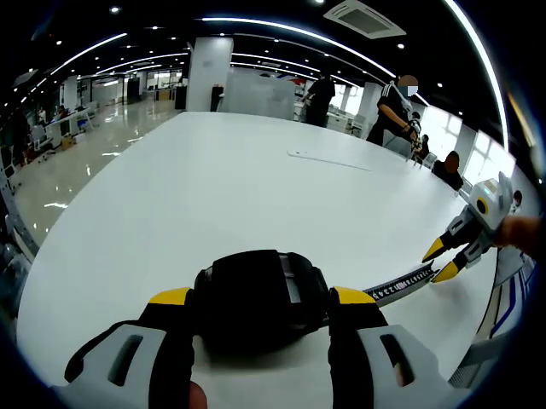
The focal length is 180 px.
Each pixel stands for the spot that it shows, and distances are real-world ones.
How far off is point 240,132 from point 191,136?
17.6 centimetres
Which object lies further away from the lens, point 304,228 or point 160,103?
point 160,103
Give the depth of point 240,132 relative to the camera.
58.6 centimetres
